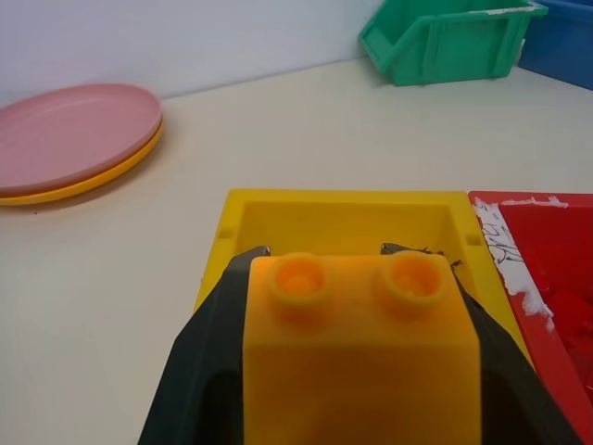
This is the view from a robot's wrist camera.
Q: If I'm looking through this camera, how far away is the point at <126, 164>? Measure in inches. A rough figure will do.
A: The depth is 14 inches.
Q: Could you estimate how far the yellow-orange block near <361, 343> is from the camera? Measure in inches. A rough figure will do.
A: About 2 inches from the camera.
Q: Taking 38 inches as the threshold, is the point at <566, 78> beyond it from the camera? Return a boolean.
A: false
